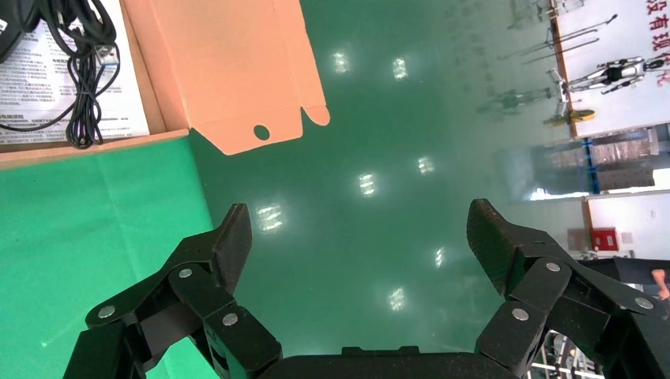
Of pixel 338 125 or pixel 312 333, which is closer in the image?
pixel 312 333

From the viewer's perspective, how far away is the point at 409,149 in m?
0.884

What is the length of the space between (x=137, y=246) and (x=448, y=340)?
0.846 metres

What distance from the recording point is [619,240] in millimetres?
3966

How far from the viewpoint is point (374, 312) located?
70.8 cm

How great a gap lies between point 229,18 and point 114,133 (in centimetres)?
20.9

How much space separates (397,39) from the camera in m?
0.913

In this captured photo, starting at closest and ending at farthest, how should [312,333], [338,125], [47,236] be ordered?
[47,236]
[312,333]
[338,125]

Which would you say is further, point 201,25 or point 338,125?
point 338,125

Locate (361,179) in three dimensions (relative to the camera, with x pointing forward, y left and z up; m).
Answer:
(0.723, -0.051, 0.029)

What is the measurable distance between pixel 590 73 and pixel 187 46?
15.823 feet

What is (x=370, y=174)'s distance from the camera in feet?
2.460

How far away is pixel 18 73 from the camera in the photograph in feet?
1.093

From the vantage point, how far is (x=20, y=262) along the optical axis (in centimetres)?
31.9

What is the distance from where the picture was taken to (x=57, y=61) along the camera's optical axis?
0.356 metres

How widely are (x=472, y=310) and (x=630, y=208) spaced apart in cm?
398.3

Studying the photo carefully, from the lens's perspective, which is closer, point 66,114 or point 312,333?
point 66,114

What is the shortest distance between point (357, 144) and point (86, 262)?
1.643 ft

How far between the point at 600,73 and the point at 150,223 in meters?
4.921

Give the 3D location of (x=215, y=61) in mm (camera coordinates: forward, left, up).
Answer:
(437, 155, 168)

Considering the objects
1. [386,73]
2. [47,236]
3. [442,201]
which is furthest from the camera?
[442,201]

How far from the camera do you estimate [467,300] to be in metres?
1.067

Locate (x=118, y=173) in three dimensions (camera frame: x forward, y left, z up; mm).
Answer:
(388, 249, 23)
